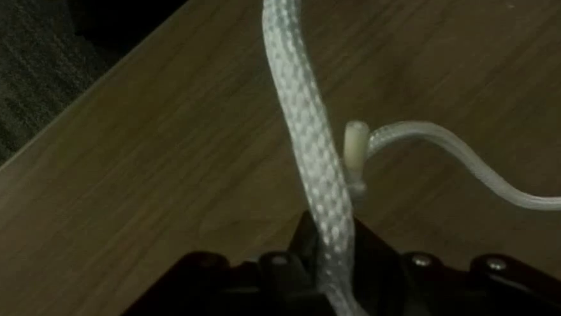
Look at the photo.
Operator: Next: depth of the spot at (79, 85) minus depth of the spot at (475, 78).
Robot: 660 mm
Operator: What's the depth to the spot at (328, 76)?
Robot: 250 mm
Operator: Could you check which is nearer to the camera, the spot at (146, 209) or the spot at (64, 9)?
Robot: the spot at (146, 209)
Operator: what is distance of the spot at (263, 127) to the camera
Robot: 249 mm
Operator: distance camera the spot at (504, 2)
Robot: 257 mm
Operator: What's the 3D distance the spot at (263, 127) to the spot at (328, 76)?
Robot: 43 mm
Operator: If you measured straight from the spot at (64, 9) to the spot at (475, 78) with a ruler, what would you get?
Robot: 878 mm
